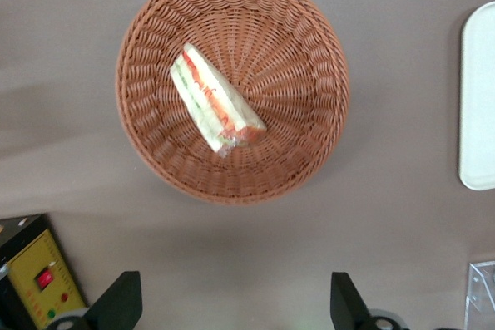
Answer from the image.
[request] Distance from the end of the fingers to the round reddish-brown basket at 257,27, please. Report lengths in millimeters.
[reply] It's 341 millimetres.
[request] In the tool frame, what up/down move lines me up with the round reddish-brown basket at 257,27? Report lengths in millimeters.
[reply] Shift 193 millimetres up.
